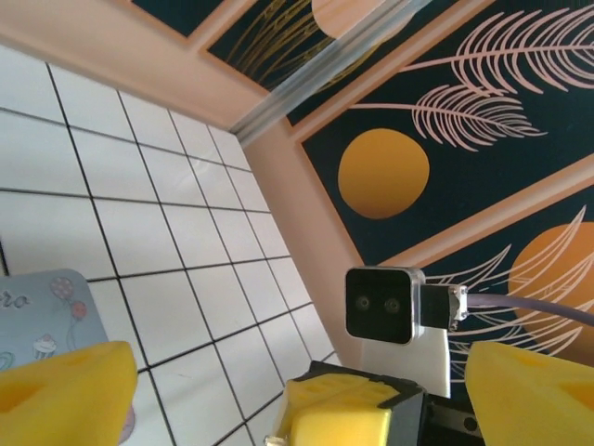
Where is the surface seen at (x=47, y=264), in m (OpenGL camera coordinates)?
(-0.229, -0.036, -0.337)

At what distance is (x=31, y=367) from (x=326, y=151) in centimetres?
73.5

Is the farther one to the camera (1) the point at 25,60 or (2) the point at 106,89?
(2) the point at 106,89

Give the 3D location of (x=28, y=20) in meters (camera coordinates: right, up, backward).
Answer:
(-0.322, 0.246, -0.440)

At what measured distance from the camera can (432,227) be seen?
26.60 inches

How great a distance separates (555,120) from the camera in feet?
1.933

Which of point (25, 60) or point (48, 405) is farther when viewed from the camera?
point (25, 60)

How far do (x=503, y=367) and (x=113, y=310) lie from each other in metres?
0.372

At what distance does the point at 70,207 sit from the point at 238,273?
25.6cm

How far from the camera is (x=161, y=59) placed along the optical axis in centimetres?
58.4

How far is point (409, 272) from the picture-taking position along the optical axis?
201 mm

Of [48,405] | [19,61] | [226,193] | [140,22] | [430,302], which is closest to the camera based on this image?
[48,405]

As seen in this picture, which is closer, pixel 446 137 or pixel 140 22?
pixel 140 22

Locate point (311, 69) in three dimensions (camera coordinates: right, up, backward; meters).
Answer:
(0.034, 0.325, -0.764)

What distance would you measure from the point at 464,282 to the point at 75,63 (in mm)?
703

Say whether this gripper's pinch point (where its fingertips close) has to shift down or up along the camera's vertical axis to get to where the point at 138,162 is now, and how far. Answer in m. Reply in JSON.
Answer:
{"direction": "up", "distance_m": 0.122}

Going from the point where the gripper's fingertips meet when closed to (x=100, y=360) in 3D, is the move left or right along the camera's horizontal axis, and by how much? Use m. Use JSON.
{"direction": "left", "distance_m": 0.044}

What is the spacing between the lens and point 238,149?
0.791m

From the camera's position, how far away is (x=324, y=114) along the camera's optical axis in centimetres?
77.9

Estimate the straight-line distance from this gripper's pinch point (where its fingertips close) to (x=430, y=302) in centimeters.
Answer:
13.0

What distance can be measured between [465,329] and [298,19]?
0.619m

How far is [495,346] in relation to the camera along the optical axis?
8.5 cm

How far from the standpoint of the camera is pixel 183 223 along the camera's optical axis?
52.1 centimetres

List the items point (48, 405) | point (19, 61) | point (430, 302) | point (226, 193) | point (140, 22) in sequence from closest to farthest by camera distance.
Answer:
1. point (48, 405)
2. point (430, 302)
3. point (19, 61)
4. point (140, 22)
5. point (226, 193)

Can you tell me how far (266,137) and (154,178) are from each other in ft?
1.235

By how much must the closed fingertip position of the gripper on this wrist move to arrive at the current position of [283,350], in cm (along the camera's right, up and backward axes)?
(-1.9, -15.9, -47.0)

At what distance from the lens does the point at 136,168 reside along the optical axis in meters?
0.500
